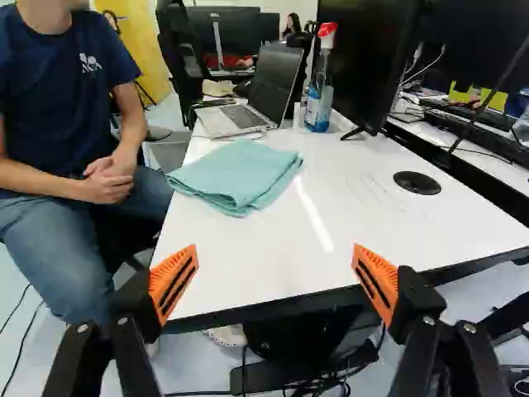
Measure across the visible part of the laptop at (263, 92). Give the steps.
Actual size: about 33.6 cm
Endpoints: (217, 137), (302, 57)
Size in pixels = sqrt((302 - 217)^2 + (137 - 57)^2) = 117 px
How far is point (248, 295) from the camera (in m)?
0.22
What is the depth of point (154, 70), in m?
3.90
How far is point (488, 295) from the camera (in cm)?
97.2
